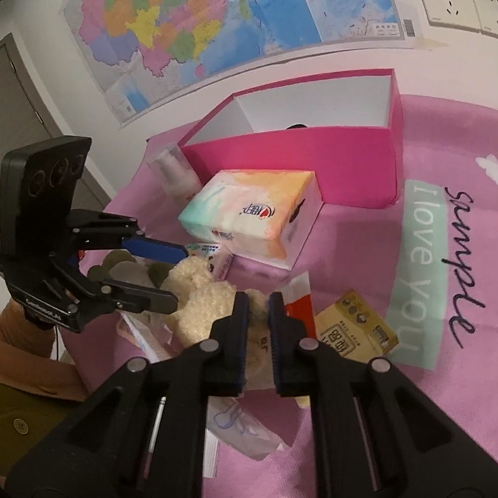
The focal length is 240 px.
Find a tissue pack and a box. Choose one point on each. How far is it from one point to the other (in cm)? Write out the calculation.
Tissue pack: at (261, 215), depth ≈ 19.6 cm
Box: at (344, 118), depth ≈ 31.6 cm
Difference across the image ≈ 21.5 cm
Depth difference = 31.6 - 19.6 = 12.0 cm
Straight-line distance = √(difference across the image² + depth difference²) = √(21.5² + 12.0²) = 24.6 cm
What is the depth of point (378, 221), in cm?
20.9
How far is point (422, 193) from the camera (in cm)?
20.2
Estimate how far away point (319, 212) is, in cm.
24.8
